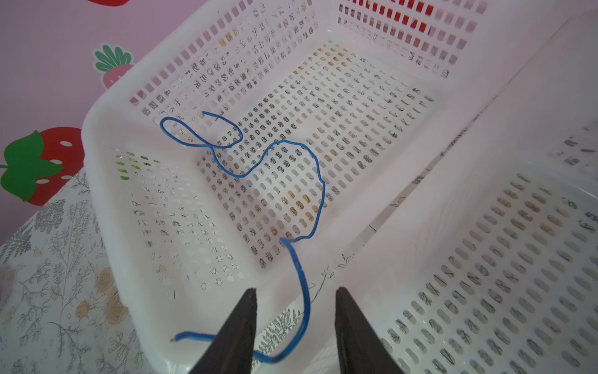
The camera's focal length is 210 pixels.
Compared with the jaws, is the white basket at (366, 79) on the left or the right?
Right
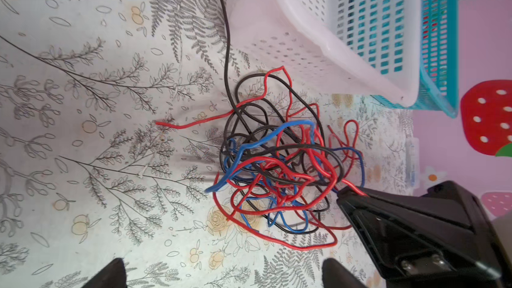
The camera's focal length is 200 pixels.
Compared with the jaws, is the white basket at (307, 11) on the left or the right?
Right
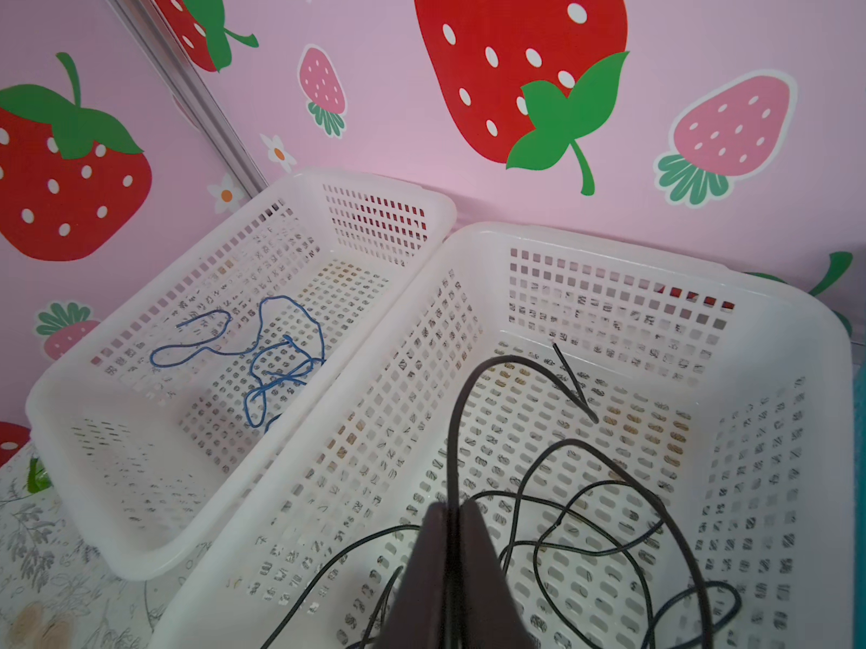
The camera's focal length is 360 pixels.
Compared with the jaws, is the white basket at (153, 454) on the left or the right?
Left
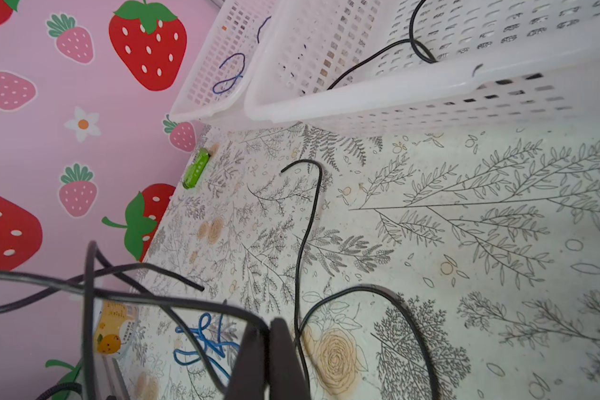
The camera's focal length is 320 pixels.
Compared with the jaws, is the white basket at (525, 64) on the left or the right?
Right
